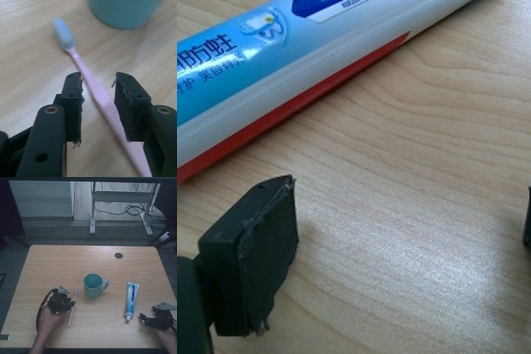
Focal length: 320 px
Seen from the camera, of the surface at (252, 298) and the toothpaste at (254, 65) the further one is the toothpaste at (254, 65).
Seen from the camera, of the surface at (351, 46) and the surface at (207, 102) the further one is the surface at (351, 46).
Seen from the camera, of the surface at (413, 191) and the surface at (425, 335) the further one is the surface at (413, 191).
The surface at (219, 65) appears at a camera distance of 10.4 centimetres.
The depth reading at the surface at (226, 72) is 10.4 centimetres.
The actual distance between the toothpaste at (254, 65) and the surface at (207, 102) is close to 1.9 centimetres.
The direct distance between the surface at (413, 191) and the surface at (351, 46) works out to 6.0 centimetres.
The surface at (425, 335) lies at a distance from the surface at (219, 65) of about 10.3 centimetres.
